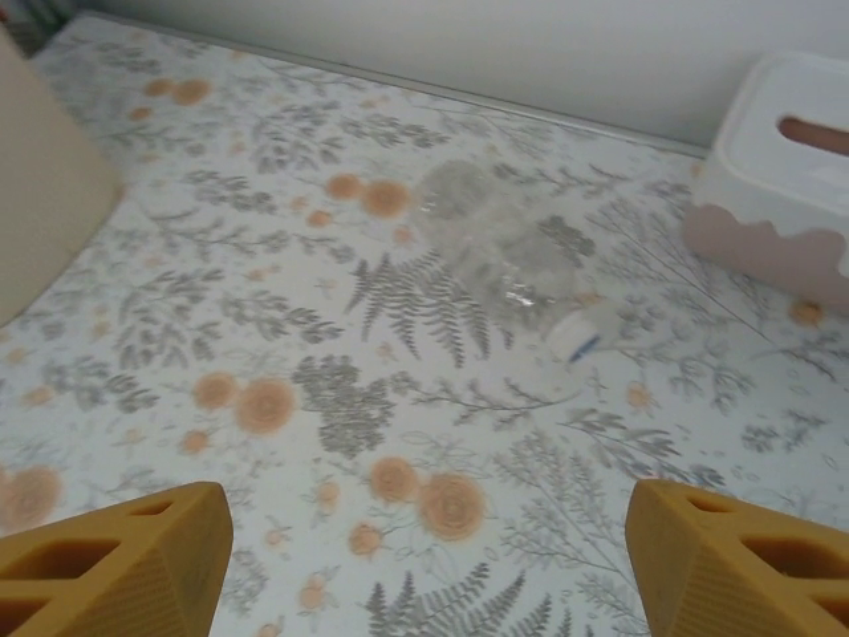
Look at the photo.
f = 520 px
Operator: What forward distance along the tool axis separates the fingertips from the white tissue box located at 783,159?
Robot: 25.2 centimetres
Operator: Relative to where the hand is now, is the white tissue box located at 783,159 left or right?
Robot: right
